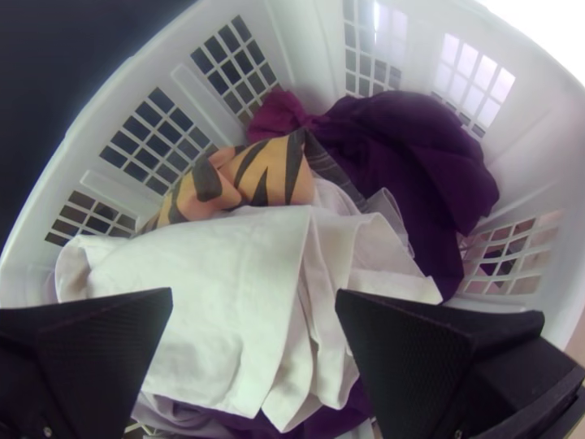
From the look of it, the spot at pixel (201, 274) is 15 cm from the camera.
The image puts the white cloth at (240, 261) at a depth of 14 cm.
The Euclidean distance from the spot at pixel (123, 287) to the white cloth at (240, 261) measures 10 cm.
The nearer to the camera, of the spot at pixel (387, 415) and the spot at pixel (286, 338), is the spot at pixel (387, 415).
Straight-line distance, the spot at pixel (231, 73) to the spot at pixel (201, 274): 26 cm.
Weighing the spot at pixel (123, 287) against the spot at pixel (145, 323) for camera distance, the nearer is the spot at pixel (145, 323).
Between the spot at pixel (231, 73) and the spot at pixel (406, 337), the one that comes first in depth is the spot at pixel (406, 337).
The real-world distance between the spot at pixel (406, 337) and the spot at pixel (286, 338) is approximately 9 cm.
